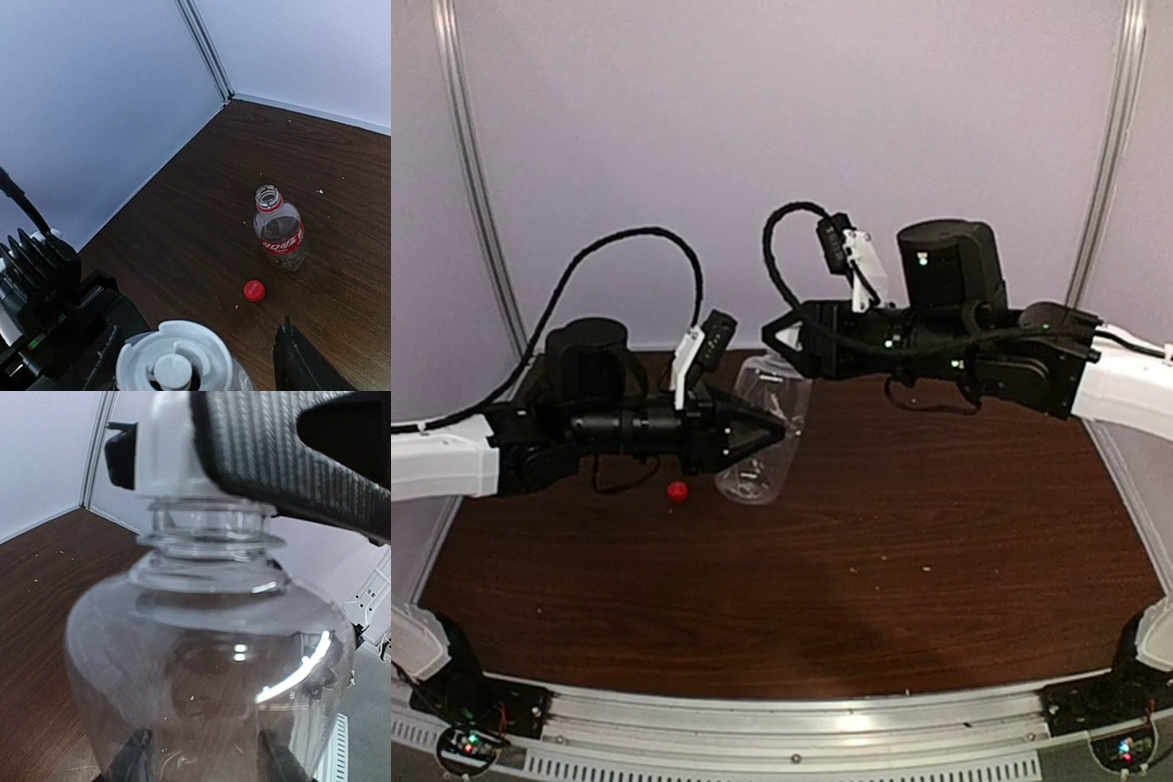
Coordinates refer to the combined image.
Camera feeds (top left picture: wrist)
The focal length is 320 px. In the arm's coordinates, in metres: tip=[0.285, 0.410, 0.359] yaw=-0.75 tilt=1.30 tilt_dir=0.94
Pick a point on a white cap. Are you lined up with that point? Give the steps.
White cap: at (171, 367)
Going straight down, the gripper lands at: (200, 343)
Gap right in the picture ~ -0.001 m
Gap up in the picture ~ -0.012 m
Picture right, in the arm's axes = (cos(yaw), sin(yaw)) = (cos(-0.75), sin(-0.75)) = (0.732, -0.682)
Picture up, in the arm's axes = (-sin(yaw), cos(yaw)) = (0.682, 0.732)
Move = gap right * picture right + gap up * picture up = -0.001 * (0.732, -0.682) + (-0.012) * (0.682, 0.732) = (-0.009, -0.008) m
Goal = tip + move = (0.285, 0.410) + (-0.009, -0.008) = (0.276, 0.402) m
Distance to move = sqrt((-0.009)**2 + (-0.008)**2) = 0.012 m
Lined up (within 0.02 m)? 0.012 < 0.02, so yes
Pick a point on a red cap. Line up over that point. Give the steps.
Red cap: at (254, 291)
Going straight down, the gripper lands at: (200, 343)
Gap right in the picture ~ -0.054 m (measured parallel to the ground, though from here the point appears right of the landing spot)
Gap up in the picture ~ 0.184 m
Picture right, in the arm's axes = (cos(yaw), sin(yaw)) = (cos(-0.75), sin(-0.75)) = (0.732, -0.682)
Picture up, in the arm's axes = (-sin(yaw), cos(yaw)) = (0.682, 0.732)
Move = gap right * picture right + gap up * picture up = -0.054 * (0.732, -0.682) + 0.184 * (0.682, 0.732) = (0.086, 0.172) m
Goal = tip + move = (0.285, 0.410) + (0.086, 0.172) = (0.371, 0.582) m
Distance to move = sqrt(0.086**2 + 0.172**2) = 0.192 m
Lined up already (within 0.02 m)? 0.192 >= 0.02, so no
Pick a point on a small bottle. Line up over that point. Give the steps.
Small bottle: at (280, 234)
Going straight down, the gripper lands at: (200, 343)
Gap right in the picture ~ 0.008 m
Gap up in the picture ~ 0.206 m
Picture right, in the arm's axes = (cos(yaw), sin(yaw)) = (cos(-0.75), sin(-0.75)) = (0.732, -0.682)
Picture up, in the arm's axes = (-sin(yaw), cos(yaw)) = (0.682, 0.732)
Move = gap right * picture right + gap up * picture up = 0.008 * (0.732, -0.682) + 0.206 * (0.682, 0.732) = (0.146, 0.145) m
Goal = tip + move = (0.285, 0.410) + (0.146, 0.145) = (0.431, 0.555) m
Distance to move = sqrt(0.146**2 + 0.145**2) = 0.206 m
Lined up already (within 0.02 m)? 0.206 >= 0.02, so no
